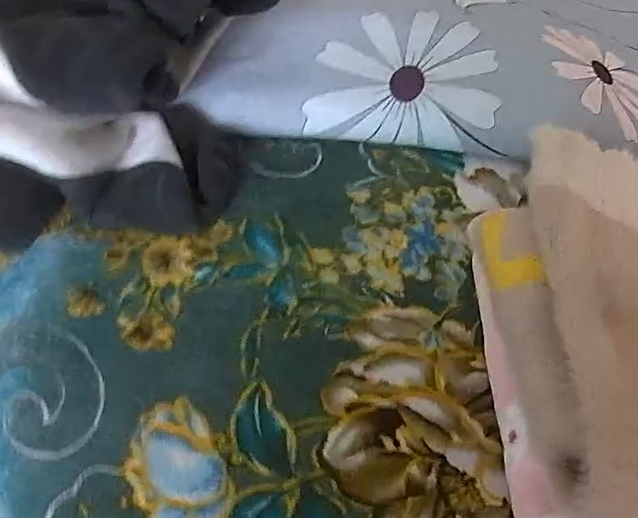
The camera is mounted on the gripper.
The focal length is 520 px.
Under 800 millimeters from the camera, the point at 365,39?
Yes.

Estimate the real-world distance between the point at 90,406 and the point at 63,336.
56 millimeters.

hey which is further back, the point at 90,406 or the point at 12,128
The point at 90,406.

